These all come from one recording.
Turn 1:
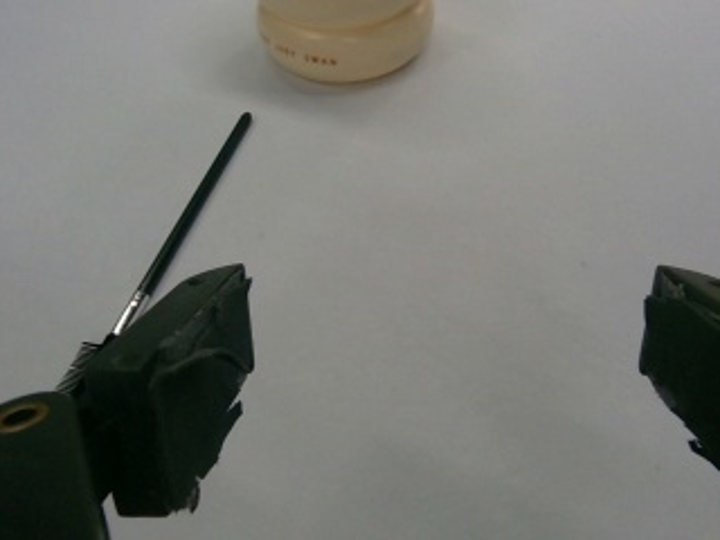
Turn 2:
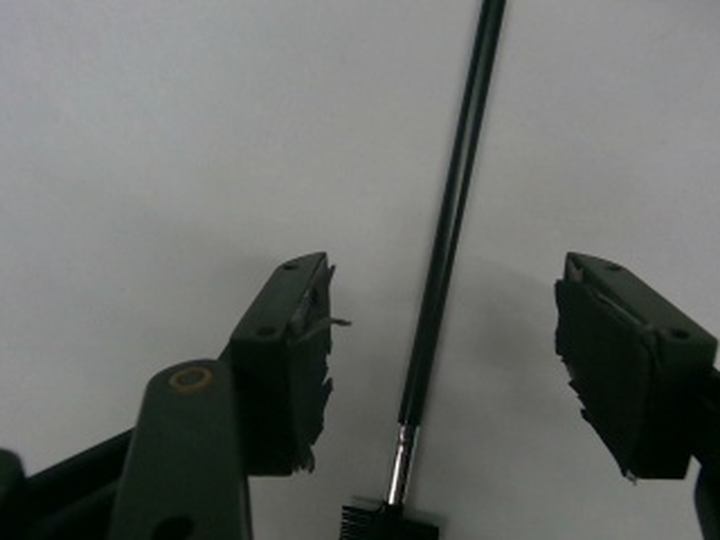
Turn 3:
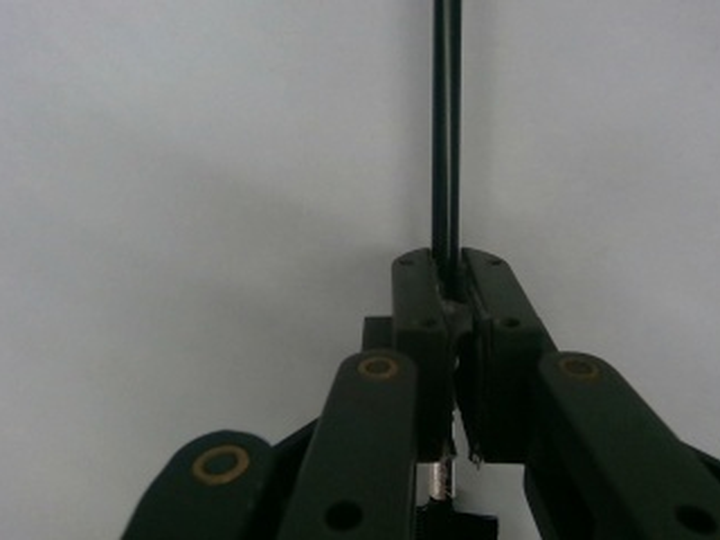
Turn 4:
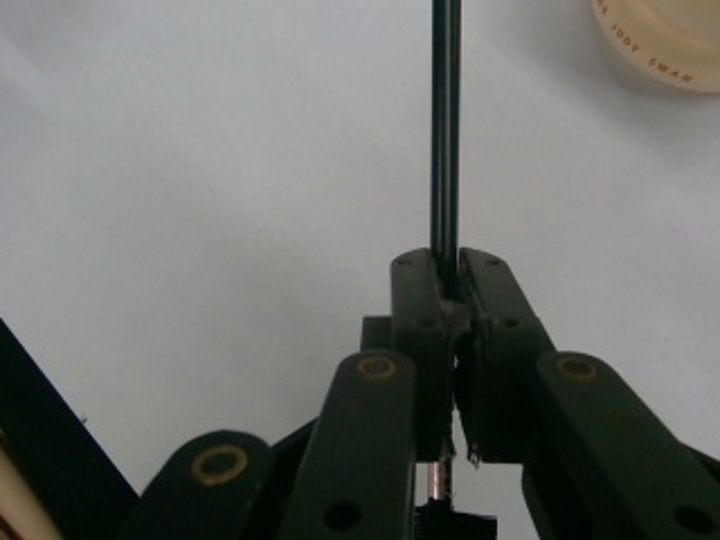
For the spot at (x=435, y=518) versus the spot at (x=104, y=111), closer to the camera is the spot at (x=435, y=518).
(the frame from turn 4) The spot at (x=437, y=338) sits 7.9 cm from the camera.
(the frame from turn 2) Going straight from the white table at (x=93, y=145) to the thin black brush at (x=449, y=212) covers 9.7 cm.
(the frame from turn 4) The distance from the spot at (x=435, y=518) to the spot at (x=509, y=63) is 19.3 cm.
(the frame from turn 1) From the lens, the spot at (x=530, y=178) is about 22.8 cm away.
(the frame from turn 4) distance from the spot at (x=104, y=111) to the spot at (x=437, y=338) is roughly 24.6 cm
